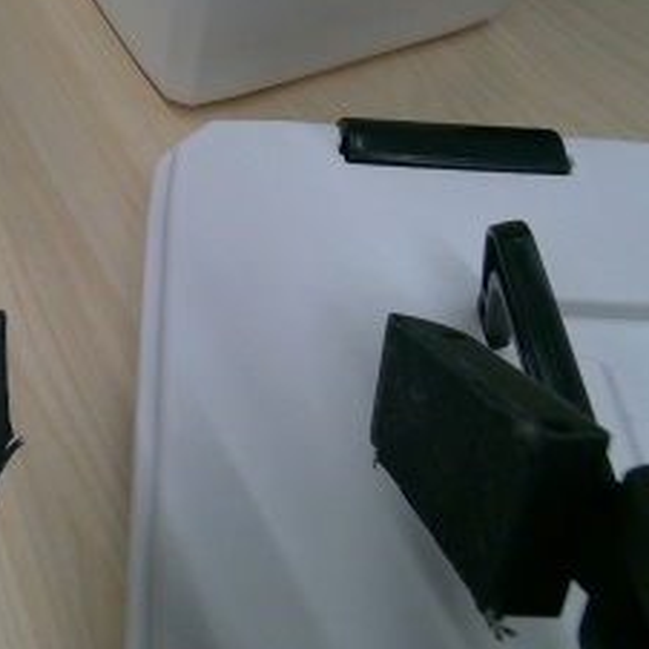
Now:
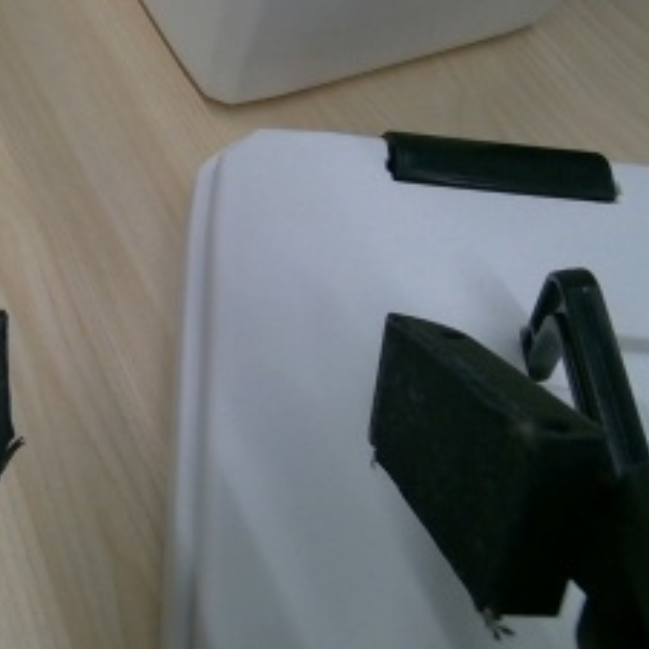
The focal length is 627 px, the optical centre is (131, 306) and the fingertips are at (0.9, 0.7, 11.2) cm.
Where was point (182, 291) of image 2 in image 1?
[142, 280]
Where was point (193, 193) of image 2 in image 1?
[152, 186]
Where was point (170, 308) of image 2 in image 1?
[134, 300]
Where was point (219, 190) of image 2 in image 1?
[175, 181]
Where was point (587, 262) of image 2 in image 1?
[526, 219]
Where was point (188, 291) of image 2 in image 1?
[147, 279]
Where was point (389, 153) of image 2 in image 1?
[342, 138]
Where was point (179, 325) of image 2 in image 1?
[139, 314]
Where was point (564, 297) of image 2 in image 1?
[499, 248]
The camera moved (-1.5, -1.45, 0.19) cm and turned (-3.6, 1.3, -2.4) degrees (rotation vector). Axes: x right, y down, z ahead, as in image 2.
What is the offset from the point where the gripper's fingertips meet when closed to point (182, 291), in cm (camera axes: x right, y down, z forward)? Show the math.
Match in image 1: (142, 280)
Lens distortion: small
Corrected for the turn = (142, 280) rotated by (3.6, -1.3, 2.4) degrees = (130, 241)
Parallax in x = 130 − 182 = -52 px
Pixels from centre = 130 − 131 = -1 px
Depth = (focal length × move right − pixels from centre × move ahead) ÷ parallax = (627 × (-1.5) − (-1) × 0.19) ÷ (-52) = (-940.5 − (-0.19)) ÷ (-52) = -940.31 ÷ (-52) = 18.1 cm
Right of the camera = (x − centre x) × depth ÷ focal length = (182 − 131) × 18.1 ÷ 627 = 1.5 cm
Down from the camera = (y − centre y) × depth ÷ focal length = (291 − 306) × 18.1 ÷ 627 = -0.4 cm
From the fingertips = (right, down, depth) − fingertips = (1.5, -0.4, 18.1) − (0.9, 0.7, 11.2) = (0.6, -1.1, 6.9) cm
Would closing now pinch that exact spot? no
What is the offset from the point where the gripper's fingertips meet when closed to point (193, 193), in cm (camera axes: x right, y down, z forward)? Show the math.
Match in image 1: (152, 186)
Lens distortion: small
Corrected for the turn = (152, 186) rotated by (3.6, -1.3, 2.4) degrees = (144, 145)
Parallax in x = 144 − 193 = -49 px
Pixels from centre = 144 − 131 = 13 px
Depth = (focal length × move right − pixels from centre × move ahead) ÷ parallax = (627 × (-1.5) − 13 × 0.19) ÷ (-49) = (-940.5 − 2.47) ÷ (-49) = -942.97 ÷ (-49) = 19.2 cm
Right of the camera = (x − centre x) × depth ÷ focal length = (193 − 131) × 19.2 ÷ 627 = 1.9 cm
Down from the camera = (y − centre y) × depth ÷ focal length = (193 − 306) × 19.2 ÷ 627 = -3.5 cm
From the fingertips = (right, down, depth) − fingertips = (1.9, -3.5, 19.2) − (0.9, 0.7, 11.2) = (1.0, -4.2, 8.0) cm
Would closing now pinch that exact spot? no
